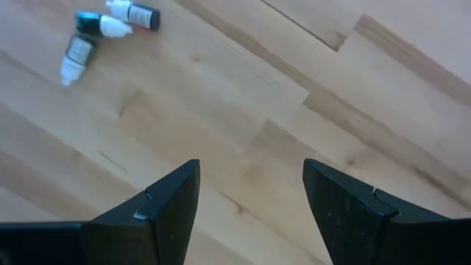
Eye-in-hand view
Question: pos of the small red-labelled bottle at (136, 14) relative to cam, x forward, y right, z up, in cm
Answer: (21.5, -8.9, 10.7)

